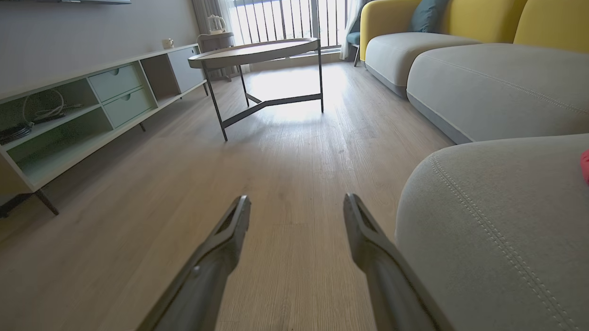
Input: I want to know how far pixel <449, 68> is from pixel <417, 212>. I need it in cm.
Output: 89.3 centimetres.
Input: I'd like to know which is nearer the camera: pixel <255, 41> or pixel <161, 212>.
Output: Pixel <161, 212>.
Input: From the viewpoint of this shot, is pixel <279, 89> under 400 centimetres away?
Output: Yes.
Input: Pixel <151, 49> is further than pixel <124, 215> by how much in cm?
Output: 117.6 centimetres.
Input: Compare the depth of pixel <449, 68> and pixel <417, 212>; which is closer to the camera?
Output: Pixel <417, 212>.
